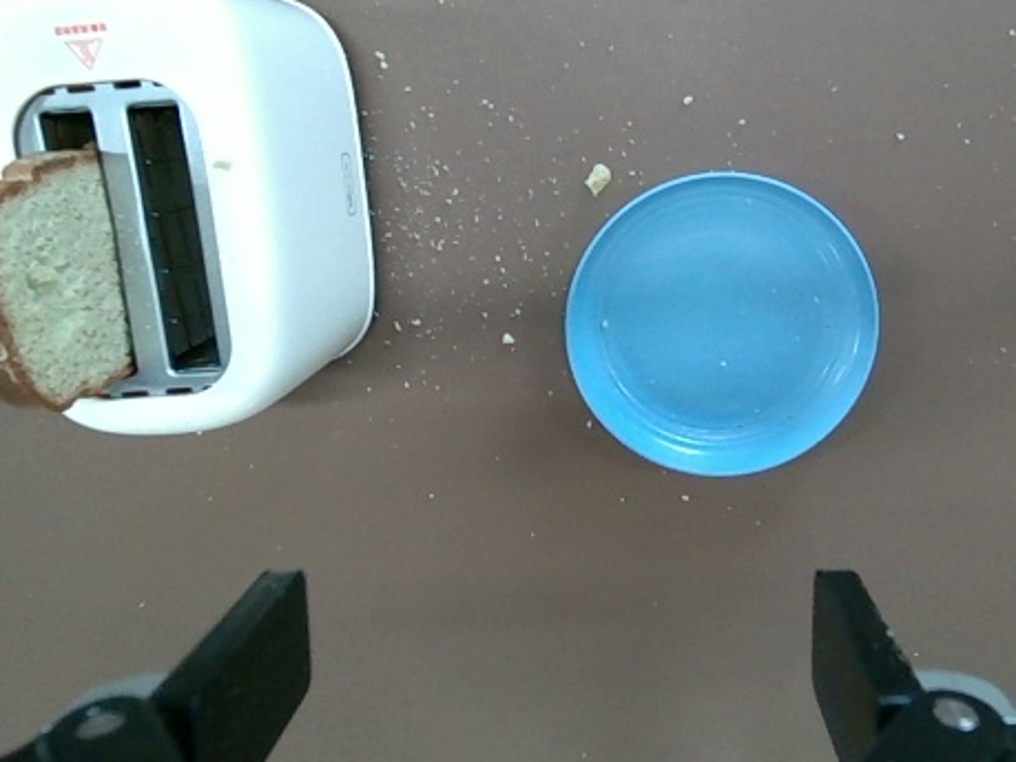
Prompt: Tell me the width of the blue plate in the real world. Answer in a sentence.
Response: Edge to edge, the blue plate spans 20cm.

